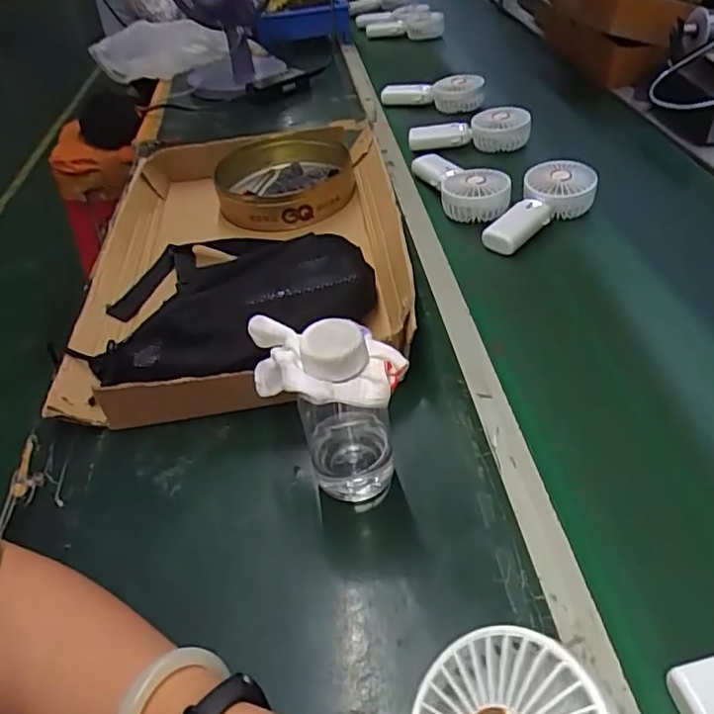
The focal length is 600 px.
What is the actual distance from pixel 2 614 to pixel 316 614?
190 mm

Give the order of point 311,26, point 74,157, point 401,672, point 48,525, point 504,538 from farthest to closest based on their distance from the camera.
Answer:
point 74,157 → point 311,26 → point 48,525 → point 504,538 → point 401,672

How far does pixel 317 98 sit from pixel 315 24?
0.847ft

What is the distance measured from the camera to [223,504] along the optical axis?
0.48m

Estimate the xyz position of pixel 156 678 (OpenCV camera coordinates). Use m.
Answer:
(-0.109, 0.175, 0.327)

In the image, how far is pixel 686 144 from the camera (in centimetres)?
86.6

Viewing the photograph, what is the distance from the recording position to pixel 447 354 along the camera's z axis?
0.56 m

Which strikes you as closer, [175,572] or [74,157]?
[175,572]

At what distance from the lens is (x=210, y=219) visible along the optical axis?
0.92 m

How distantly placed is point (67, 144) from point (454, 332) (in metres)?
1.18

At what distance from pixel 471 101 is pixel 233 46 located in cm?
44.3

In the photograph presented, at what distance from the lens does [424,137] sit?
3.039 feet

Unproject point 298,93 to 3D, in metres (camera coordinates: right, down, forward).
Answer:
(-0.104, -0.466, 1.062)

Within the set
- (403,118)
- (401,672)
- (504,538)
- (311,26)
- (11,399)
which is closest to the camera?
(401,672)

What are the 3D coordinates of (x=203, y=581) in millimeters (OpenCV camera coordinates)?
(-110, 161, 430)

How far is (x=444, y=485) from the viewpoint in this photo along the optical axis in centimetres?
47.6

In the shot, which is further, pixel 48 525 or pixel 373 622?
pixel 48 525

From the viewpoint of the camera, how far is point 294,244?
62.1cm

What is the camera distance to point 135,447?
0.53 meters

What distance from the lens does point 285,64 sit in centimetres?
114.4

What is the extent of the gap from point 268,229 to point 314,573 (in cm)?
45.8

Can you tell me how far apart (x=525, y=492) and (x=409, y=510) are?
0.306ft

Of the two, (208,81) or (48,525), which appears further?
(208,81)
